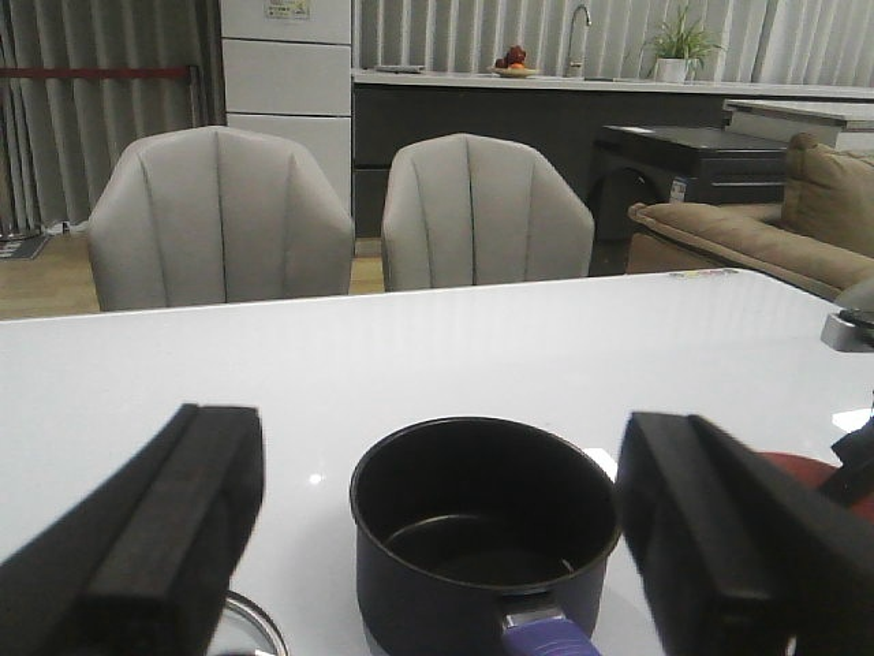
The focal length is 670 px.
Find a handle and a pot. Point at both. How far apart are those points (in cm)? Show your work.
Handle: pixel (553, 636), depth ≈ 32.1 cm
Pot: pixel (486, 522), depth ≈ 50.6 cm
Difference in the image plane ≈ 2.0 cm
Depth difference = 50.6 - 32.1 = 18.5 cm
Total distance = sqrt(difference in the image plane^2 + depth difference^2) = sqrt(2.0^2 + 18.5^2) = 18.6 cm
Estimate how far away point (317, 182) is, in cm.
131.3
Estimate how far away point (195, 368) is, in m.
0.73
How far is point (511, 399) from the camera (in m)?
0.71
